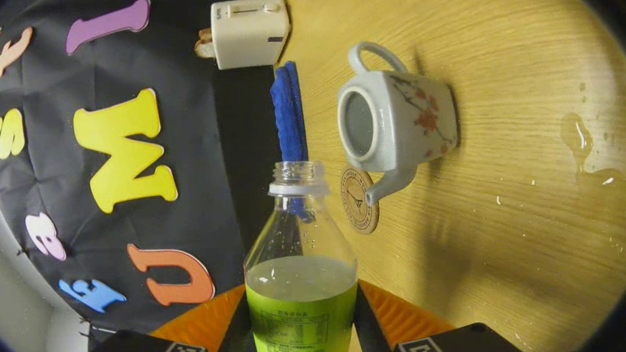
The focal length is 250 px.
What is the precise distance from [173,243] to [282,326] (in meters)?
0.651

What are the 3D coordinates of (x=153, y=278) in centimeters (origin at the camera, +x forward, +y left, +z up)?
(61.0, 51.8, -37.6)

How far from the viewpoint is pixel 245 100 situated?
584 mm

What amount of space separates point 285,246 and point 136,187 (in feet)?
2.077

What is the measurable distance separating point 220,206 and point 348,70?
0.520 m

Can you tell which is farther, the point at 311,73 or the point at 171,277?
the point at 171,277

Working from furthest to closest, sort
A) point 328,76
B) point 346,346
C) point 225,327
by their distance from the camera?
point 328,76 > point 346,346 > point 225,327

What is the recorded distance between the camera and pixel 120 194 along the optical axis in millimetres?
527

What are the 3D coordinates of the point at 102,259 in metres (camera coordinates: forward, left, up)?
(0.562, 0.720, -0.321)

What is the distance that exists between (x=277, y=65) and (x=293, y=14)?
0.232m

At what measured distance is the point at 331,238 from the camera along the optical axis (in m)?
0.109

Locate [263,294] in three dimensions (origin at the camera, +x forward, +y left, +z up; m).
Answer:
(0.095, 0.021, -0.059)

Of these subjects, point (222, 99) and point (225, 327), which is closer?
point (225, 327)

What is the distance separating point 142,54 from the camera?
0.463m

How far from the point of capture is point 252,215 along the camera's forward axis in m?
0.640

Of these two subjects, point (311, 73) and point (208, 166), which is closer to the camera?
point (311, 73)

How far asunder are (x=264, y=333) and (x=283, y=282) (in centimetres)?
3.6

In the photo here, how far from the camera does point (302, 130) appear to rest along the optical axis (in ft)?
1.440

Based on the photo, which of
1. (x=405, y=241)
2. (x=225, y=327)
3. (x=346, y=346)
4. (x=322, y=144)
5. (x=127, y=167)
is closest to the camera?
(x=225, y=327)

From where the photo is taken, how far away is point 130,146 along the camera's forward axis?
51.0 centimetres

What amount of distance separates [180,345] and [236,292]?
0.190ft

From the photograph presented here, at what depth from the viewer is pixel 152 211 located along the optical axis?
0.572 m

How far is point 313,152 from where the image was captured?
41.3cm
